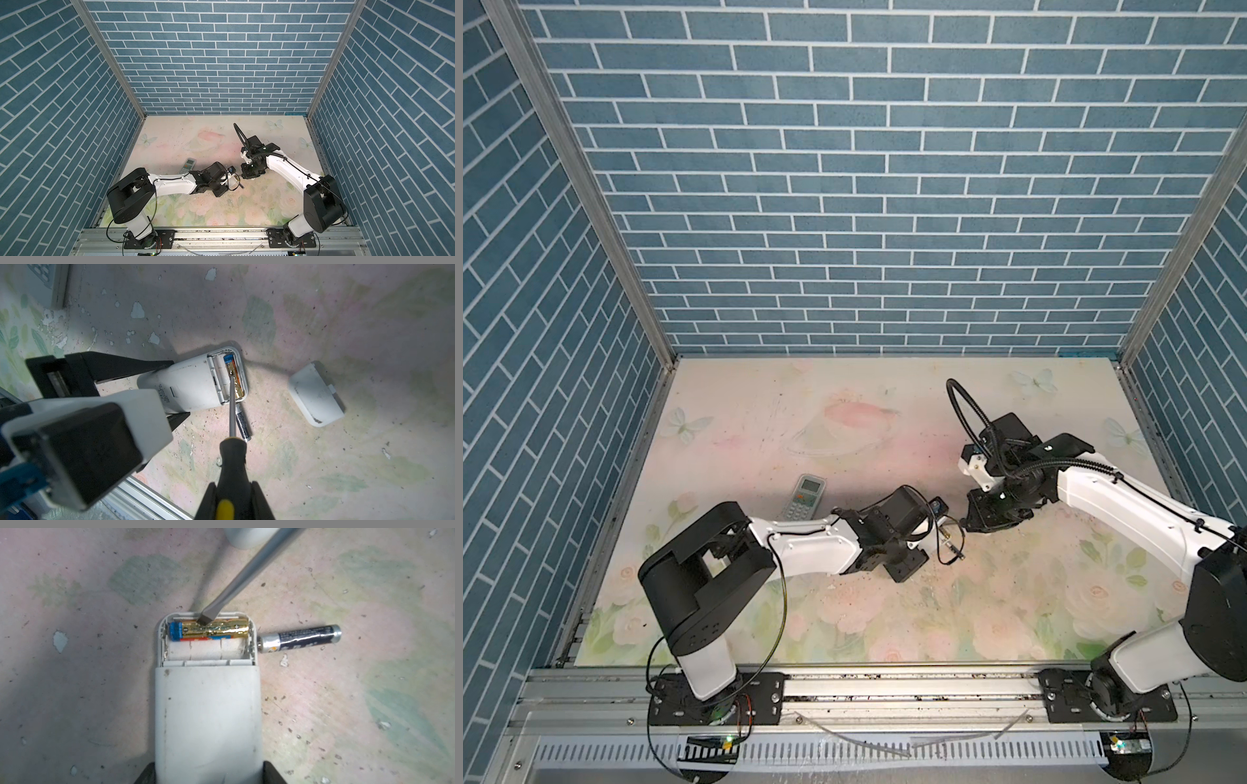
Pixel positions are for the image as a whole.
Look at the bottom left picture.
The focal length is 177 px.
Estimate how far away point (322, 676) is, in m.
0.102
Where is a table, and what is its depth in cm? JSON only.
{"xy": [44, 576], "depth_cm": 11.5}
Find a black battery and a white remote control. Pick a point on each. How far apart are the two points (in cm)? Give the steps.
Black battery: pixel (304, 637), depth ≈ 9.6 cm
White remote control: pixel (207, 719), depth ≈ 8.6 cm
Gap across the image ≈ 6.5 cm
Depth gap = 9.6 - 8.6 = 1.0 cm
Total distance = √(gap across the image² + depth gap²) = √(6.5² + 1.0²) = 6.6 cm
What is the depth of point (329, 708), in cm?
10.1
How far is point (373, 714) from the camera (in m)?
0.099
